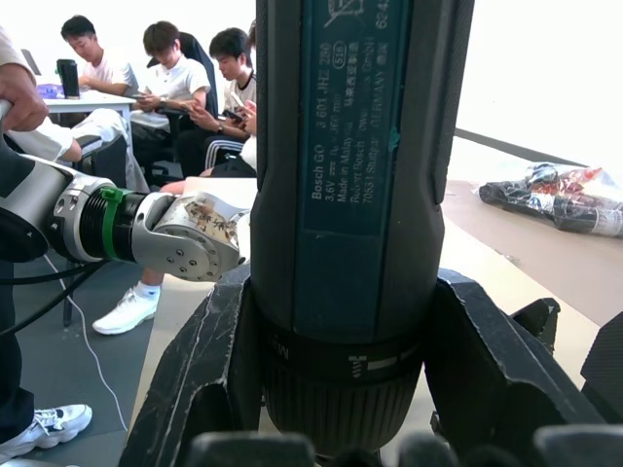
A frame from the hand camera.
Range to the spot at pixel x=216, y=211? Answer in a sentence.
Its depth is about 28 cm.
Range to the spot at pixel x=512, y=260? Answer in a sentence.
Its depth is about 46 cm.
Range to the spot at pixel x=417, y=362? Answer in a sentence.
Its depth is about 8 cm.
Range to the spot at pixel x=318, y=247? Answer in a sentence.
Its depth is about 6 cm.
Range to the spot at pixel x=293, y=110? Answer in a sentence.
Its depth is about 6 cm.
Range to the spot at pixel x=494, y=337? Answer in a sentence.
Its depth is about 6 cm.
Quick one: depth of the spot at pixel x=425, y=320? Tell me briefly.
8 cm.
